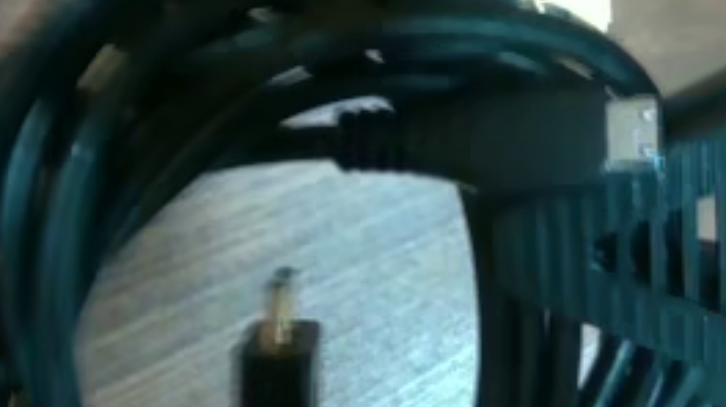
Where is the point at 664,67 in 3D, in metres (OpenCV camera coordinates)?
(0.112, -0.051, 0.323)

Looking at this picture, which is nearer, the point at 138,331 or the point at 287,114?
the point at 287,114

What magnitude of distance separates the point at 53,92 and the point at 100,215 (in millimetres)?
19

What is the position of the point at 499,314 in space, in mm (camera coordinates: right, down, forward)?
(21, 17, 137)

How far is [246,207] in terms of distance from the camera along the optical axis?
0.699ft

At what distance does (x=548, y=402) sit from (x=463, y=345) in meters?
0.13

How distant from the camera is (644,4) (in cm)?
31.2

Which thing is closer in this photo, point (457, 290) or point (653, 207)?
point (653, 207)

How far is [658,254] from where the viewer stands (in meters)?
0.12

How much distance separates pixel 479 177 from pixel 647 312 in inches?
1.22

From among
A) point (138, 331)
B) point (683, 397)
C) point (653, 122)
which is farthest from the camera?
point (138, 331)

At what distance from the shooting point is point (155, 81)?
129mm

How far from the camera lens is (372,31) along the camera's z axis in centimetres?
12.1

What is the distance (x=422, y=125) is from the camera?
127mm

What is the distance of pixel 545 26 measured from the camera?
120 millimetres

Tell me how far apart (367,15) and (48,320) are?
0.203 ft

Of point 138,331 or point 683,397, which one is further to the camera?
point 138,331

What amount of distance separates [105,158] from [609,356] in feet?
0.27

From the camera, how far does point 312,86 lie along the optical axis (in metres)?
0.13

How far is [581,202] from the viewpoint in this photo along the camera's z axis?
0.12 meters

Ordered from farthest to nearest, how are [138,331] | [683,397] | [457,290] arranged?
[457,290], [138,331], [683,397]

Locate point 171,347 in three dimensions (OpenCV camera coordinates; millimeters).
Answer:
(-42, 32, 203)

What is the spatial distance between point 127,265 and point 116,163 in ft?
0.23
